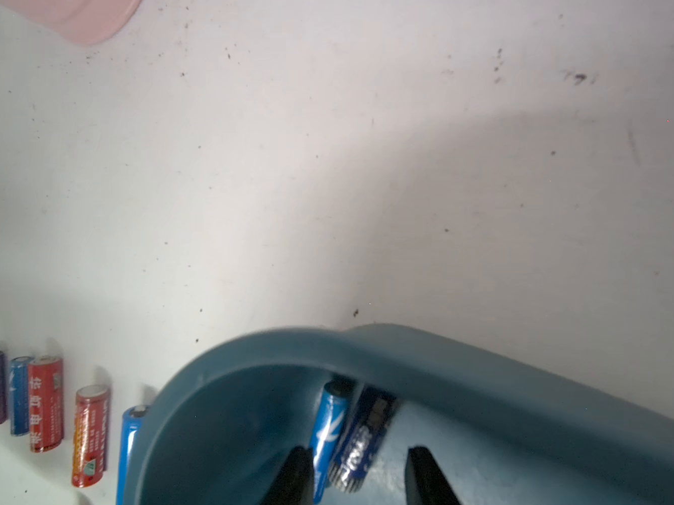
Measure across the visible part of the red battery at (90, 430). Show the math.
True span ~ 4.9 cm
Edges: (88, 485), (93, 385)
Span in the image = sqrt((93 - 88)**2 + (485 - 385)**2) = 100 px
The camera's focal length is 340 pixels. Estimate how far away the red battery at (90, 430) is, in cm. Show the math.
Distance = focal length * true span / span in the image = 340 * 4.9 / 100 = 16.7 cm
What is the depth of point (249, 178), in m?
0.133
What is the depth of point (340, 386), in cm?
12.1
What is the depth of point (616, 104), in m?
0.091
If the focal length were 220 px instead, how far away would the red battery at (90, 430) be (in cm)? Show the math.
Distance = focal length * true span / span in the image = 220 * 4.9 / 100 = 10.8 cm
